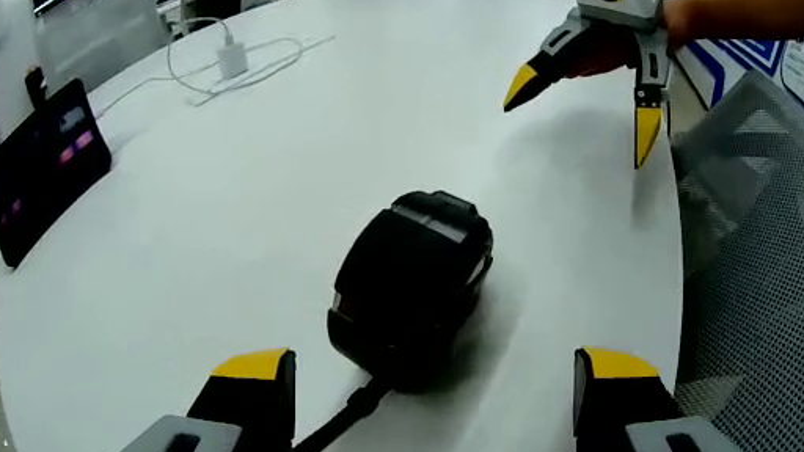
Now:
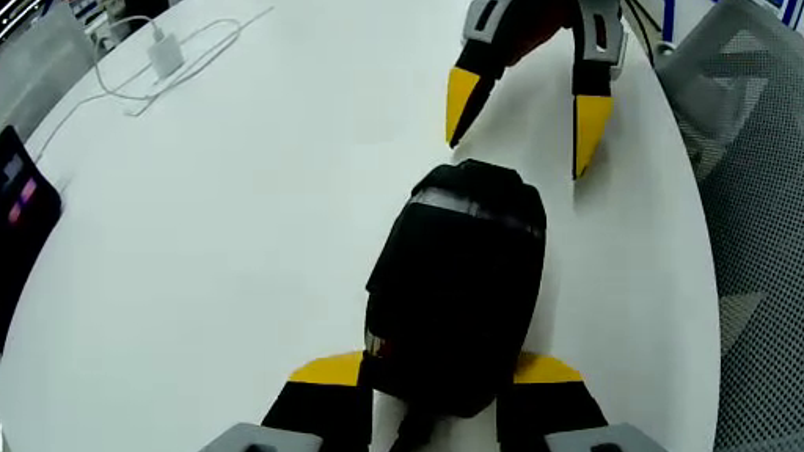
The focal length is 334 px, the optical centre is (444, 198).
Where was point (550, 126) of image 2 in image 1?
[554, 183]
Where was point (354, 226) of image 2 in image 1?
hidden
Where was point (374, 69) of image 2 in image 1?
[413, 111]
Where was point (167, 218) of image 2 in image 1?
[210, 196]
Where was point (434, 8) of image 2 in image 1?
[480, 63]
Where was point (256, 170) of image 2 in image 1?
[296, 175]
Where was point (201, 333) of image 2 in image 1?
[217, 289]
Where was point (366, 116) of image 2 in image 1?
[397, 150]
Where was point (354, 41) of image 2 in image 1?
[402, 82]
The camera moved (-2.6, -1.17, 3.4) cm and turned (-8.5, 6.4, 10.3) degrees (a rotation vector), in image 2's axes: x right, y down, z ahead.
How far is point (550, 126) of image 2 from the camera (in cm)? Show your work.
Same point in image 1: (554, 183)
Lens distortion: small
Corrected for the turn = (554, 183) rotated by (8.5, -6.4, -10.3) degrees = (507, 118)
Parallax in x = 507 − 550 = -43 px
Pixels from centre = 507 − 444 = 63 px
Depth = (focal length × move right − pixels from centre × move ahead) / parallax = (334 × (-2.6) − 63 × 3.4) / (-43) = (-868.4 − 214.2) / (-43) = -1082.6 / (-43) = 25.2 cm
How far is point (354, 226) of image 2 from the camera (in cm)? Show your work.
Same point in image 1: hidden, so can't triangulate
Estimated depth ≈ 18.8 cm
